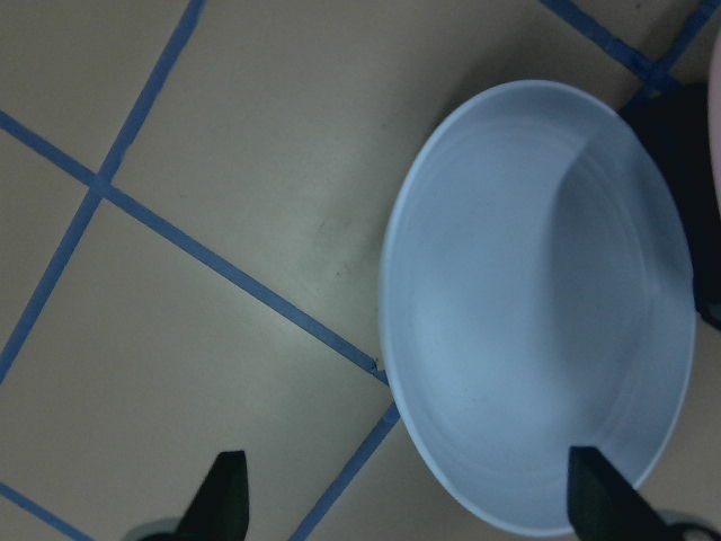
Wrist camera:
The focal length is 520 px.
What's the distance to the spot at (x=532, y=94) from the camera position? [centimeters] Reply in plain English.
About 23.1 centimeters.

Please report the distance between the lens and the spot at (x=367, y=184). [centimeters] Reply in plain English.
30.5 centimeters or so.

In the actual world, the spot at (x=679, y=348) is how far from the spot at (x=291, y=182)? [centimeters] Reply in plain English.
My estimate is 22.9 centimeters.

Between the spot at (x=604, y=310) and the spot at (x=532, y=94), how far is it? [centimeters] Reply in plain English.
Approximately 12.8 centimeters.

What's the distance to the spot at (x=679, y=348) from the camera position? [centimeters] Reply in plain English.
It's 27.0 centimeters away.

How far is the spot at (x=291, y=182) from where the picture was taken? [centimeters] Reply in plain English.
30.7 centimeters from the camera.

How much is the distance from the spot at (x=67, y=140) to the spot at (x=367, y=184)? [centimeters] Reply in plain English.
About 18.0 centimeters, straight-line.

